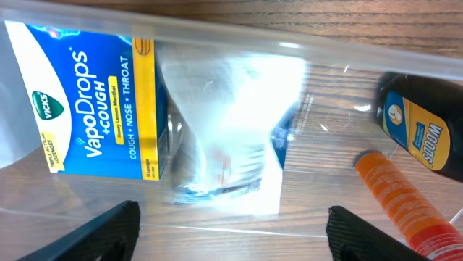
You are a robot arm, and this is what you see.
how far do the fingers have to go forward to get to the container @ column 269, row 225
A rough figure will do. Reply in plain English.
Along where the gripper points, the separation between its tips and the container @ column 269, row 225 is 12 cm.
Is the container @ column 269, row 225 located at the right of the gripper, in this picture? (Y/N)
Y
